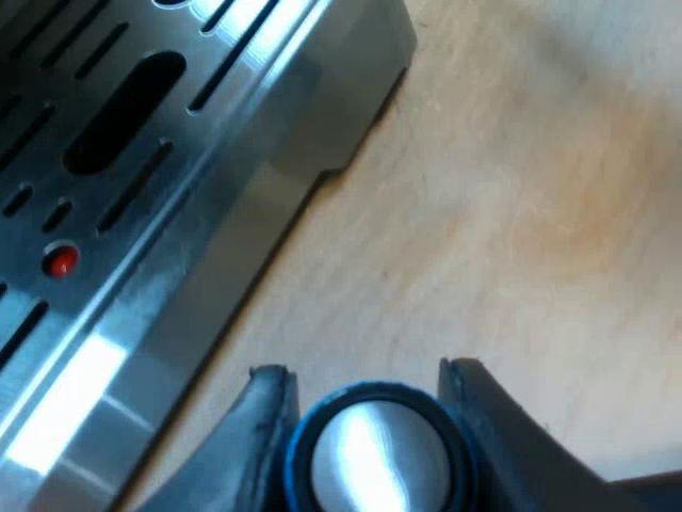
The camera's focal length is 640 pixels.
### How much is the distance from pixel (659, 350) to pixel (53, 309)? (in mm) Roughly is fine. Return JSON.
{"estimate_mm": 174}

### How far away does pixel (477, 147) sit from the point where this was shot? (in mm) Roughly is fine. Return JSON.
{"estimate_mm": 243}

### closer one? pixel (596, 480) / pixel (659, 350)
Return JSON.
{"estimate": "pixel (596, 480)"}

